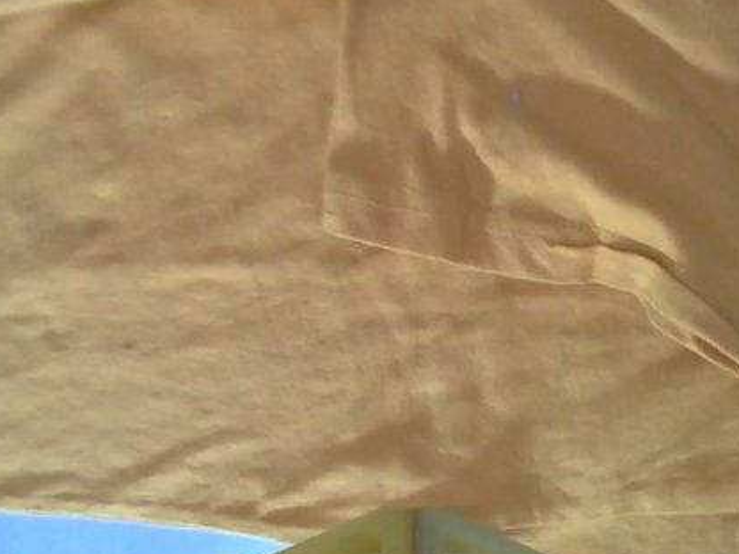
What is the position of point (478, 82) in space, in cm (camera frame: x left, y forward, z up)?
(-3.4, 21.9, 6.1)

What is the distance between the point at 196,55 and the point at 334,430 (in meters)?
0.141

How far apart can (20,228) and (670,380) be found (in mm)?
248

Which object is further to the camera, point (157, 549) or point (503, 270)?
point (157, 549)

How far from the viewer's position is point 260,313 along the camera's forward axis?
0.253 m

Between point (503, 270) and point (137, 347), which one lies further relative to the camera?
point (137, 347)

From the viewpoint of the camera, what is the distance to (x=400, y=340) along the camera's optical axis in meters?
0.236

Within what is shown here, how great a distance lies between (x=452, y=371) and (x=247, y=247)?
0.085 meters

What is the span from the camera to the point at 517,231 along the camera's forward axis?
22.0cm

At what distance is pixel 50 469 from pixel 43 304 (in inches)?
2.75

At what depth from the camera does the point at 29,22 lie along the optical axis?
0.273 m

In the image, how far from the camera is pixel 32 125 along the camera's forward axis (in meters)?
0.276

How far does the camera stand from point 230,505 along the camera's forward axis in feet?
0.871

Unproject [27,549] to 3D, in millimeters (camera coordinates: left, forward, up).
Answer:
(147, 303, -118)

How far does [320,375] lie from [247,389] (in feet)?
0.098

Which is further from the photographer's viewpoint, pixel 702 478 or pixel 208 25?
pixel 208 25

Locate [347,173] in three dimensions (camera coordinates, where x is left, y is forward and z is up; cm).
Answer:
(0.7, 23.6, 3.5)

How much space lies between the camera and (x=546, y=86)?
0.212 m

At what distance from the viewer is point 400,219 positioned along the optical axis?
0.232m

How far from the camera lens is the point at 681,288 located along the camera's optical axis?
0.672 feet

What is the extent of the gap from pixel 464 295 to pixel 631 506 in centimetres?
8.6
